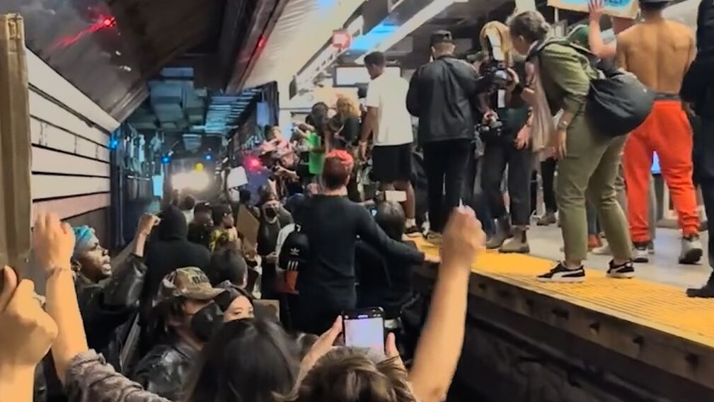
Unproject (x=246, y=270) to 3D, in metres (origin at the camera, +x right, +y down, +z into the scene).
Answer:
(-0.58, 0.36, 5.61)

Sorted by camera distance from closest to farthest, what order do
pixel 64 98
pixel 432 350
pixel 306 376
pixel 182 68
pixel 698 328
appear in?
pixel 306 376 → pixel 432 350 → pixel 698 328 → pixel 64 98 → pixel 182 68

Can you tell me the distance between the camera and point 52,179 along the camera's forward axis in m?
9.64

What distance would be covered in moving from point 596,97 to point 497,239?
2.64 m

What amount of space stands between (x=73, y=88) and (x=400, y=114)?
402 cm

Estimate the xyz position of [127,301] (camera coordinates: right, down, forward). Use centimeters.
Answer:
(-82, 36, 382)

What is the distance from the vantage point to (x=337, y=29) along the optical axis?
14021 mm

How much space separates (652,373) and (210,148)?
159ft

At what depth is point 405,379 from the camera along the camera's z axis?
167 centimetres

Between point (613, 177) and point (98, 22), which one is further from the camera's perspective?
point (98, 22)

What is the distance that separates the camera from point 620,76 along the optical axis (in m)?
5.07

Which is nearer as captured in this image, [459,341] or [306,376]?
[306,376]

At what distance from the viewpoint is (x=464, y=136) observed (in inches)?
271

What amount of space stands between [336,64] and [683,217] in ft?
40.6

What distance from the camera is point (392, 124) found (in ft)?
27.1

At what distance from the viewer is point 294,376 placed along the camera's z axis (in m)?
2.10

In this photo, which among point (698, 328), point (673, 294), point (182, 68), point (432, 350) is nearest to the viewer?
point (432, 350)

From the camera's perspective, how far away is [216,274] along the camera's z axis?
200 inches

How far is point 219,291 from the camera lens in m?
3.64

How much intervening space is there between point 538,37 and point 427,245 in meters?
3.04

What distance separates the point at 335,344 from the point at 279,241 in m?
4.09

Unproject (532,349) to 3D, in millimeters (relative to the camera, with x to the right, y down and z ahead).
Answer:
(1093, 923, 6685)

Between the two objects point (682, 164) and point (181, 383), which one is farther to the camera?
point (682, 164)
